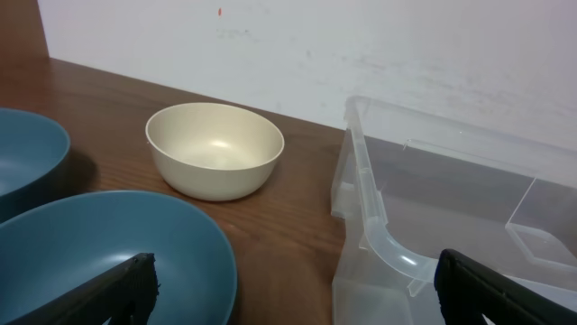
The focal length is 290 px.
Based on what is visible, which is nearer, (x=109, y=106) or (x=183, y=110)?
(x=183, y=110)

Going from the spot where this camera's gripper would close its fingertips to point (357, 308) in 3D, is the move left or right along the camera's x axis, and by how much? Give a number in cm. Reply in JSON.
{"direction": "right", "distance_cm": 5.7}

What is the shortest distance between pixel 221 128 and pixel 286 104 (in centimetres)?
19.8

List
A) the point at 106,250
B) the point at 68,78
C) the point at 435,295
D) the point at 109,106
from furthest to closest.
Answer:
the point at 68,78
the point at 109,106
the point at 106,250
the point at 435,295

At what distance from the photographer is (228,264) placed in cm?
22.9

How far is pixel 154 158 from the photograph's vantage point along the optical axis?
0.332 m

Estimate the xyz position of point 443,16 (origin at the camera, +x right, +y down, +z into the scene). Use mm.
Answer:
(257, -247, 489)

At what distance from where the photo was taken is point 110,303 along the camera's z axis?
0.237 ft

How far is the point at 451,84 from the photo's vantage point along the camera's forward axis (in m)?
0.542

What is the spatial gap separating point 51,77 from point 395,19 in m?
0.625

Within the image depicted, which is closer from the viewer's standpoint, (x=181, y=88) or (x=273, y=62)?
(x=273, y=62)

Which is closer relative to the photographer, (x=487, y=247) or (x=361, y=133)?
(x=361, y=133)

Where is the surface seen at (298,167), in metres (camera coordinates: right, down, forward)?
(0.013, 0.007, 0.456)

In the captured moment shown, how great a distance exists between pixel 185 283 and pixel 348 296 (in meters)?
0.146

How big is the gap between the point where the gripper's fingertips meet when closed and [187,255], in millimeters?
197

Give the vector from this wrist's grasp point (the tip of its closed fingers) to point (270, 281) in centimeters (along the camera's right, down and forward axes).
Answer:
(-1.8, 7.9, 18.4)

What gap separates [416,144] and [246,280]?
0.281 meters

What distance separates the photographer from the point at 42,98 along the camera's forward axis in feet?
1.525

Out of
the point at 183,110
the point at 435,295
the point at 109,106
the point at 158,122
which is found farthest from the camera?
the point at 109,106

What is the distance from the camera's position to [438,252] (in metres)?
0.358

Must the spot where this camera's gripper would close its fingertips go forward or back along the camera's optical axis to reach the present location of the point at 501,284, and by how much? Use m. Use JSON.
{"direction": "back", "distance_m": 0.029}

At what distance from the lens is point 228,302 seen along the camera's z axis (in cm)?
20.2

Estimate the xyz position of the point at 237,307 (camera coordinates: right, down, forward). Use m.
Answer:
(-0.046, 0.124, 0.251)

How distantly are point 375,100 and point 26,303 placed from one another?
15.28 inches

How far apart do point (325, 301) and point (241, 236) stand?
0.108m

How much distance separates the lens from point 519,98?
0.540 metres

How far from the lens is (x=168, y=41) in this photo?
561 millimetres
